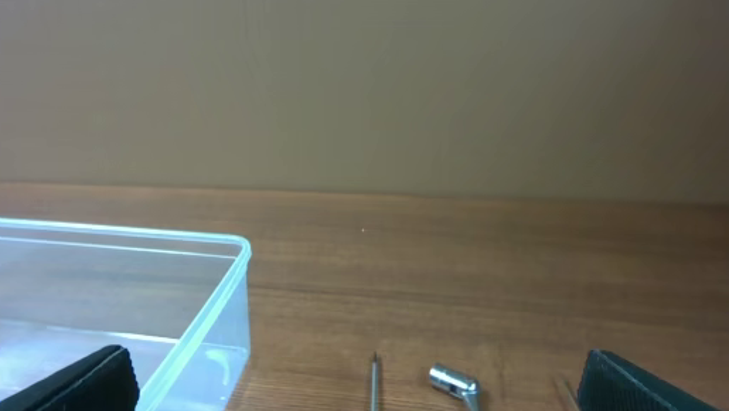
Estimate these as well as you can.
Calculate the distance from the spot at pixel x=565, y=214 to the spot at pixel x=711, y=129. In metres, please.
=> Around 0.199 m, point to point.
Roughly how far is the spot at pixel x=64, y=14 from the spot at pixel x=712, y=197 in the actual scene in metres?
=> 0.865 m
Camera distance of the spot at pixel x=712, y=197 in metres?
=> It's about 0.590 m away.
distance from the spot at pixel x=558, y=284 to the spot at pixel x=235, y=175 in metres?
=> The distance is about 0.443 m.
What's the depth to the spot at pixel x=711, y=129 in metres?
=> Roughly 0.552 m.
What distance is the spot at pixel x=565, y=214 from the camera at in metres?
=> 0.570 m, roughly.
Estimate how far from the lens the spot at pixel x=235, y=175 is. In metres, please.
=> Roughly 0.654 m from the viewpoint.
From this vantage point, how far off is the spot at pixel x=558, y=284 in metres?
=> The depth is 0.440 m.
